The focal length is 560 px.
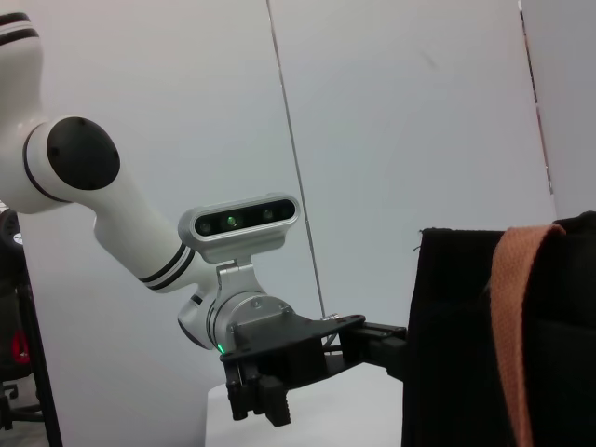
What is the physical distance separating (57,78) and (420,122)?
52.2cm

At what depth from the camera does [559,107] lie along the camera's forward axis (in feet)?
2.825

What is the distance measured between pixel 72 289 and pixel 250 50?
41.9 cm

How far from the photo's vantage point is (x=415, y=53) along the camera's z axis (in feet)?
2.804

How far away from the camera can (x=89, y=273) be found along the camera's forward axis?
0.789 metres

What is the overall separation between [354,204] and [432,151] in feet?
0.485

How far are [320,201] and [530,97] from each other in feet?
1.215

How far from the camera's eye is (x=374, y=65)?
2.773 ft

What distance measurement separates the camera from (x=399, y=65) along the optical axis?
0.851 m

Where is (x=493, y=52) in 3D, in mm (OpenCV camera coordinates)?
(290, -265, 874)

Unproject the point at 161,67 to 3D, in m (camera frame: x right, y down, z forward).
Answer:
(-0.200, -0.221, 0.796)

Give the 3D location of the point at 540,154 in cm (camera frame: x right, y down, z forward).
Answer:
(37.2, -11.1, 89.5)

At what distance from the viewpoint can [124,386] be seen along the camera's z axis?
0.802 m

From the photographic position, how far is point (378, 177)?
85.3 cm

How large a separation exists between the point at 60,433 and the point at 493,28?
86.6cm

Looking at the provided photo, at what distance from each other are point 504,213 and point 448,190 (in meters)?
0.099

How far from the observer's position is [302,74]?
0.828 metres

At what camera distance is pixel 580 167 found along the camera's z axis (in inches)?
33.47
